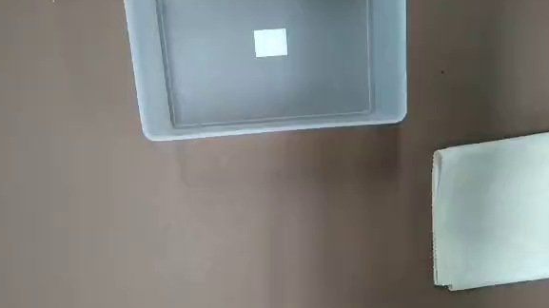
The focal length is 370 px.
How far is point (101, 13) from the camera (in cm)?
50.4
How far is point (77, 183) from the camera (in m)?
0.550
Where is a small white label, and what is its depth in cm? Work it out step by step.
Position in the image: (269, 40)
Opposite edges: (255, 44), (286, 42)
Apparent span = √((286 − 255)² + (44 − 42)²) = 31 px
Real span ≈ 4.5 cm
Distance = focal length × real span / apparent span = 370 × 4.5 / 31 = 53.7 cm
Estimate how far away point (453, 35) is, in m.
0.535
